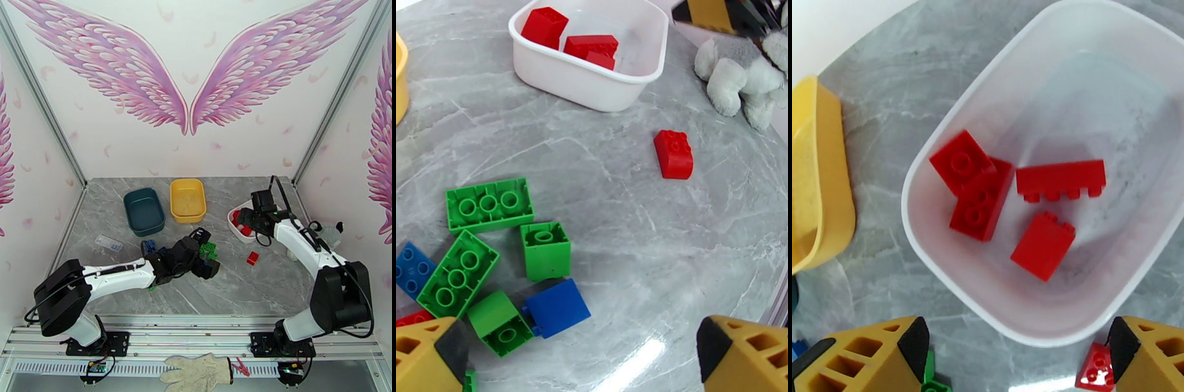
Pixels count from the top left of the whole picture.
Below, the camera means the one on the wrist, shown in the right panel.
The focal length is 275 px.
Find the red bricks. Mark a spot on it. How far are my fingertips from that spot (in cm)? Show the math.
Where the fingertips would meet: at (1022, 332), depth ≈ 9.0 cm
Red bricks: at (1044, 249), depth ≈ 18.4 cm
Ahead = object depth - fingertip depth = 18.4 - 9.0 = 9.4 cm
Right of the fingertips ≈ 1.7 cm
Down from the fingertips ≈ -1.4 cm
Total distance = √(ahead² + right² + down²) = √(9.4² + 1.7² + (-1.4)²) = 9.7 cm
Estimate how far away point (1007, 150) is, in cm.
23.1
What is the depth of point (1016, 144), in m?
0.231
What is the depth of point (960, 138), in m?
0.175
